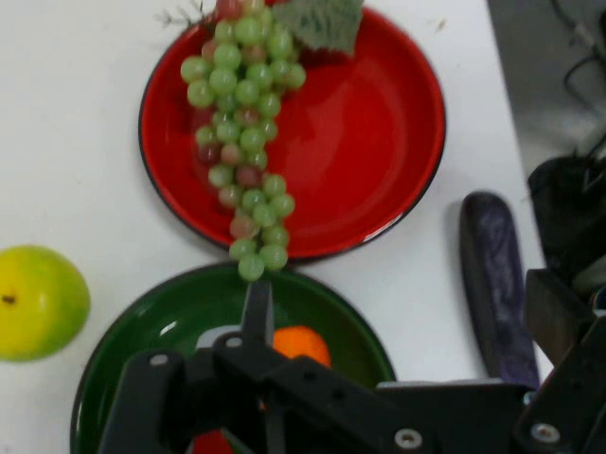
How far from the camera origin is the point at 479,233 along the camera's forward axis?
0.406 meters

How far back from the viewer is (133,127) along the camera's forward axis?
0.487 metres

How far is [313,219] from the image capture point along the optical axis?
0.448m

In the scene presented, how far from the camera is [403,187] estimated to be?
1.440ft

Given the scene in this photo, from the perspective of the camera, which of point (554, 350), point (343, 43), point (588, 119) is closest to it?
point (554, 350)

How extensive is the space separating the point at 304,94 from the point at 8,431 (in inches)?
13.49

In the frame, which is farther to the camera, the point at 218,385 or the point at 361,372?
the point at 361,372

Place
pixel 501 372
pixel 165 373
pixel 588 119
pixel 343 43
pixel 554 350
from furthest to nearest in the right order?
pixel 588 119 → pixel 343 43 → pixel 501 372 → pixel 554 350 → pixel 165 373

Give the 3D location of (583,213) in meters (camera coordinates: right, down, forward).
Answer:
(0.409, -0.019, 0.845)

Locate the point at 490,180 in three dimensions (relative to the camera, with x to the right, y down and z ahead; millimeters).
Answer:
(148, -37, 458)

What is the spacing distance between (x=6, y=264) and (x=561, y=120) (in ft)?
3.215

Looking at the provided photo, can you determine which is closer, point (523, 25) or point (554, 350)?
point (554, 350)

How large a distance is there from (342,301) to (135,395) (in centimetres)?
29.6

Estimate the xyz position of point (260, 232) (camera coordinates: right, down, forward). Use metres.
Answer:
(-0.031, 0.004, 0.415)

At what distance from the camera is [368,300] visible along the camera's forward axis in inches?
16.97

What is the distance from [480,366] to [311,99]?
0.251 metres

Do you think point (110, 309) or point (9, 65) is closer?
point (110, 309)

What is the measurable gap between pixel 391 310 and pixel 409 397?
1.038ft

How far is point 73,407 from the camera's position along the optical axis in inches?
15.20

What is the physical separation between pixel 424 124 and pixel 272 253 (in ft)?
0.534

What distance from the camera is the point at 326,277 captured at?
43.7cm

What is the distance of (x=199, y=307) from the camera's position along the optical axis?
1.396ft

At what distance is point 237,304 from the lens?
1.401ft
